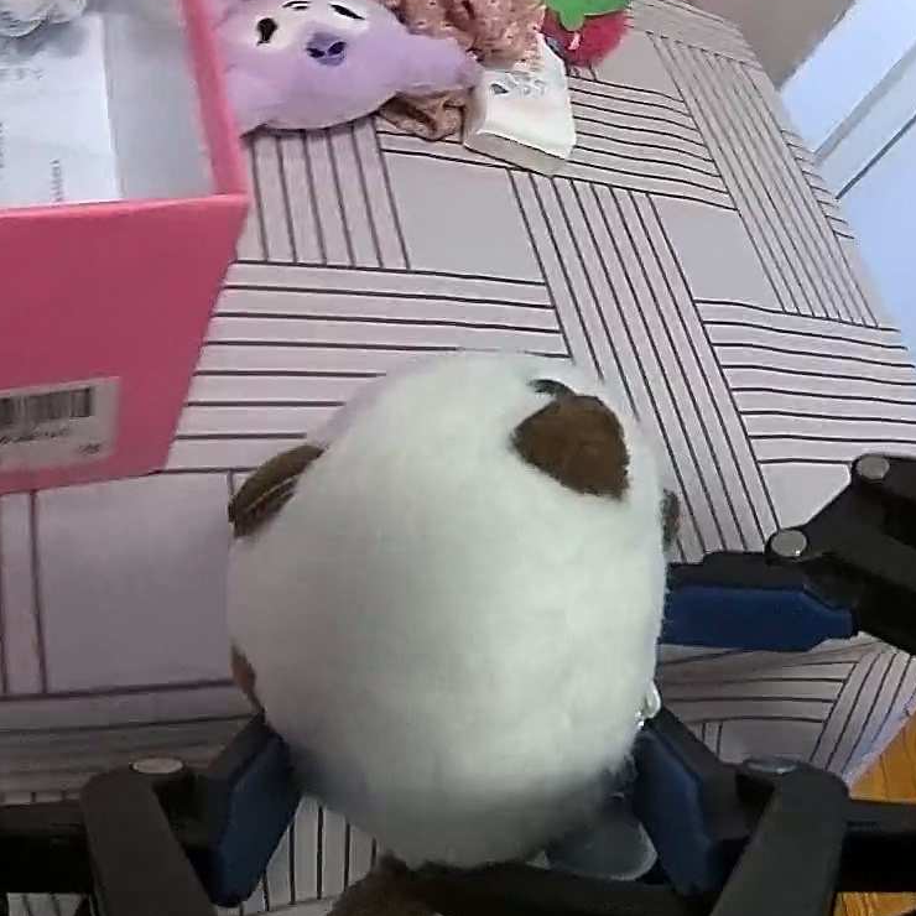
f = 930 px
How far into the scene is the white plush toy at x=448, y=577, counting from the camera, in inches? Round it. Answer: 5 inches or so.
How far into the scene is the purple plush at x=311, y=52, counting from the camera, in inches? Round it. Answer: 12 inches or so.
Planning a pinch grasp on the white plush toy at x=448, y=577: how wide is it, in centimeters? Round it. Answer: About 6 centimeters, judging by the image.
